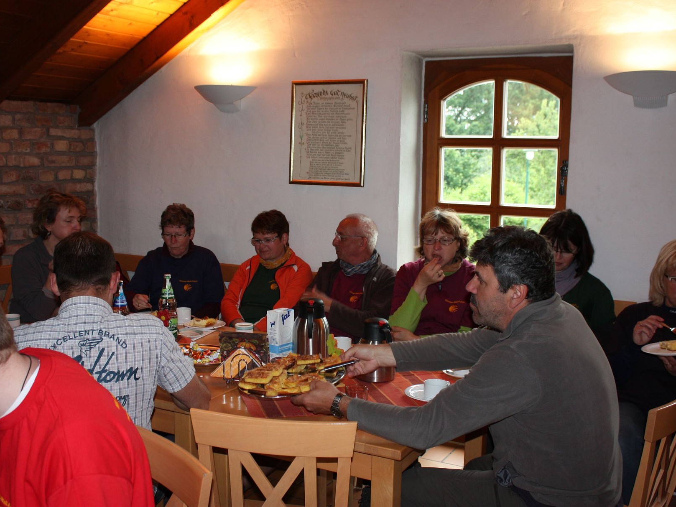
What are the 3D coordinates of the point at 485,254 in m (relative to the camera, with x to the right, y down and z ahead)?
(0.42, 0.00, 1.84)

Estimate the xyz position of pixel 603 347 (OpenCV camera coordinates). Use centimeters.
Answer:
(121, 43, 295)

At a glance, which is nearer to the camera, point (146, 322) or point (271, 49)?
point (146, 322)

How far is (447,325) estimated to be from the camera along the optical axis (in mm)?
3128

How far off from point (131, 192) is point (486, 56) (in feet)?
8.83

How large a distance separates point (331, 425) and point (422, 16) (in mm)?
2804

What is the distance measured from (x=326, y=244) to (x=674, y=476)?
96.6 inches

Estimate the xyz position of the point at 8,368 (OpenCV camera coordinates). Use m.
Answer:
(-0.59, 0.20, 1.12)

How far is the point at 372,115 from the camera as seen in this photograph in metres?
3.85

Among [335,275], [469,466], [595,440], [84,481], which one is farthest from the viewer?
[335,275]

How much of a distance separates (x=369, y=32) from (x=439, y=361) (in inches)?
90.0

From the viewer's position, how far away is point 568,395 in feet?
5.61

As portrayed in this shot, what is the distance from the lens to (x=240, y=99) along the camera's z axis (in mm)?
4211

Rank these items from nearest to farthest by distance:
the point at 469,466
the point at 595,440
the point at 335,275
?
the point at 595,440, the point at 469,466, the point at 335,275

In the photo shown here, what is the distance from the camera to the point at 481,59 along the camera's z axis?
371cm

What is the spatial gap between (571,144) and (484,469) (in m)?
1.95

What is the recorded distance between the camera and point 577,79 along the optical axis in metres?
3.37

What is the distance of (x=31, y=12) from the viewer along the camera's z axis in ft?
11.5

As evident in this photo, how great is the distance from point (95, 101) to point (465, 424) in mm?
3839

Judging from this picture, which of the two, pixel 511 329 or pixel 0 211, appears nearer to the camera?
pixel 511 329

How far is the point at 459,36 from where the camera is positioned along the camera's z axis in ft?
11.7

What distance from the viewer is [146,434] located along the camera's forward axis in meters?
1.54
